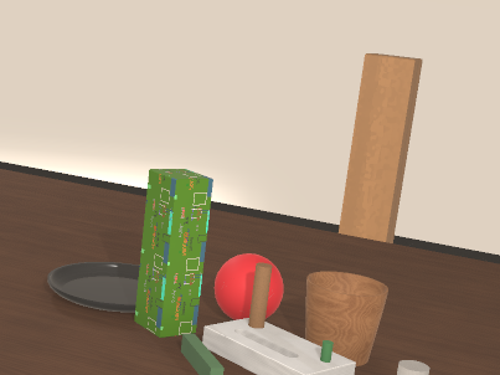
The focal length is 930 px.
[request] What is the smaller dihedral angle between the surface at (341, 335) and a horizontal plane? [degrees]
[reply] 83 deg
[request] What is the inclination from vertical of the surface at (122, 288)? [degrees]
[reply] 90 deg
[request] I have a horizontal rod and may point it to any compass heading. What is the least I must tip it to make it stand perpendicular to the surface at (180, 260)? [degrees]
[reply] 0 deg
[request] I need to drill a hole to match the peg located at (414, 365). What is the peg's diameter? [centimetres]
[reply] 2.2 centimetres
